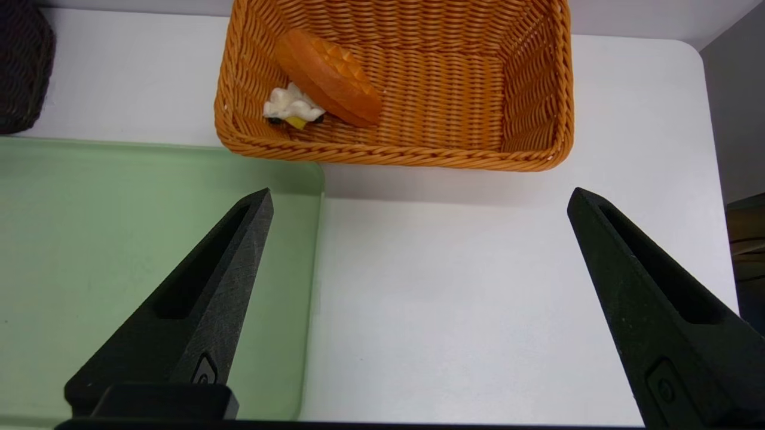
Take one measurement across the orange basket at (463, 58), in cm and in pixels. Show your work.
Real size ≈ 29.7 cm
Edge pixels: (218, 85), (572, 85)
Size in pixels = 572 - 218 = 354 px
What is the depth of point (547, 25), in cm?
34.8
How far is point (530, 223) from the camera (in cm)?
38.7
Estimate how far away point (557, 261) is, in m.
0.377
